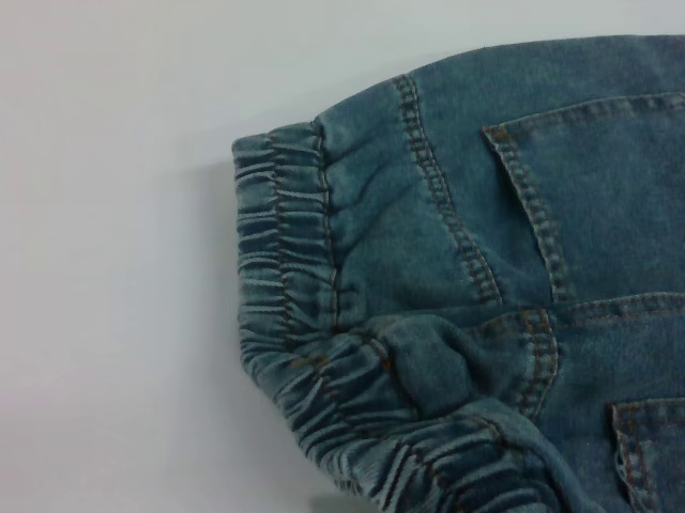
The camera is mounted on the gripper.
Point (223, 421) closer than 0.37 meters to the lens? True or false?
true
distance from camera to point (378, 68) (m)? No need to be exact.
0.36
camera to point (492, 79) longer than camera to point (148, 466)? True or false?
true
Can you estimate how far point (148, 466) is from point (392, 383) (m)? No need to be exact.
0.10
Where along the depth axis is point (392, 383), counting from the camera (m)? No need to be exact.
0.25
Camera distance of point (138, 217) (m)? No need to be exact.
0.31
What's the as-the-crow-flies distance from point (168, 425) to point (223, 421) (m)? No need to be exact.
0.02
If I'm looking through this camera, how far away is point (168, 425) (m)? No need to be exact.
0.26
